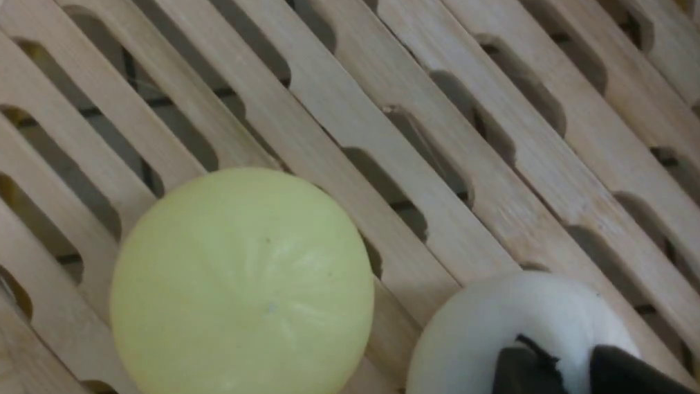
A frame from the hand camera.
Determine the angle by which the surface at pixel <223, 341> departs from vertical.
75 deg
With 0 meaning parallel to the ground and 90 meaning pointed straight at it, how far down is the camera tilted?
83 deg
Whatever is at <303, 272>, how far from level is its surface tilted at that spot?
22 deg
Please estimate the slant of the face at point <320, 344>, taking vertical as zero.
57 deg
